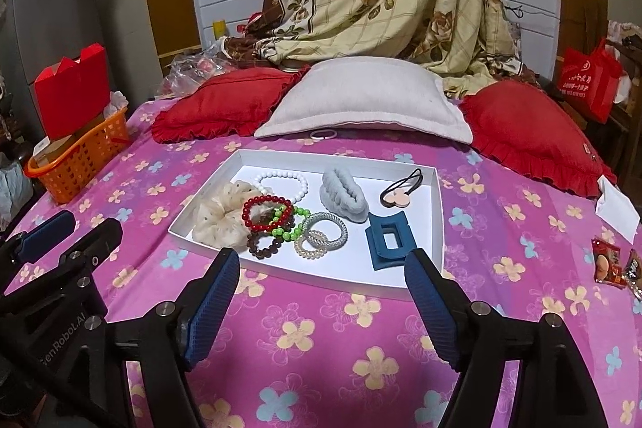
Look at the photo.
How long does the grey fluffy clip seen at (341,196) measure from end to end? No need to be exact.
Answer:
8 centimetres.
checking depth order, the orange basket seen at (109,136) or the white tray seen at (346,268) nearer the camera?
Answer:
The white tray.
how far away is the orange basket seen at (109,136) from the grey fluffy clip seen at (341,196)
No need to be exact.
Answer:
59 centimetres.
